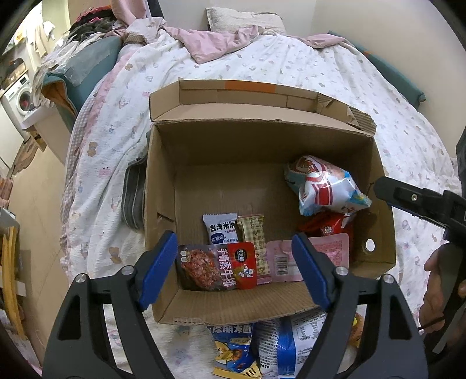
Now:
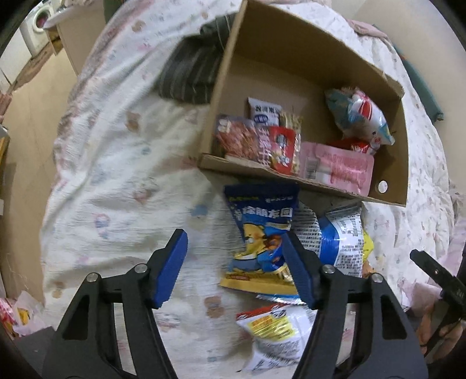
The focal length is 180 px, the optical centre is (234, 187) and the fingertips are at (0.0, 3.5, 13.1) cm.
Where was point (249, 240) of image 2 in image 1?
[220, 352]
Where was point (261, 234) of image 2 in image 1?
[227, 348]
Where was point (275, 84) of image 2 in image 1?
[227, 186]
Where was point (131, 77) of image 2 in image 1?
[102, 207]
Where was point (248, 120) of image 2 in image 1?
[205, 245]
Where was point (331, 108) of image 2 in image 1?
[292, 188]
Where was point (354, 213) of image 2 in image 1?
[317, 316]
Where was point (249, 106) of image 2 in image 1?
[205, 226]
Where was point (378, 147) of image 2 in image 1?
[354, 213]
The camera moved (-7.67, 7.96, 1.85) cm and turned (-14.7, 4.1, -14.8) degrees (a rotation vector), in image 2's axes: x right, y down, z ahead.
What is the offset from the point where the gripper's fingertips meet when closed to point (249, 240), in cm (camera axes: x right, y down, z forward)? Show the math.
In image 1: (220, 352)
Lens distortion: too large to triangulate
Estimated depth ≈ 14.6 cm
Right of the camera ≈ 1.3 cm
Down from the camera ≈ 4.5 cm
Offset = (right, down, depth) - fingertips = (1.3, 4.5, 14.6) - (0.0, 3.5, 13.1) = (1.3, 1.0, 1.5) cm
Between the fingers? maybe
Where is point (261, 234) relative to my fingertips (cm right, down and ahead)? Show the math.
In image 1: (227, 348)
Lens distortion: too large to triangulate
Estimated depth ≈ 14.3 cm
Right of the camera ≈ 2.3 cm
Down from the camera ≈ 3.9 cm
Offset = (right, down, depth) - fingertips = (2.3, 3.9, 14.3) - (0.0, 3.5, 13.1) = (2.3, 0.4, 1.2) cm
Between the fingers? maybe
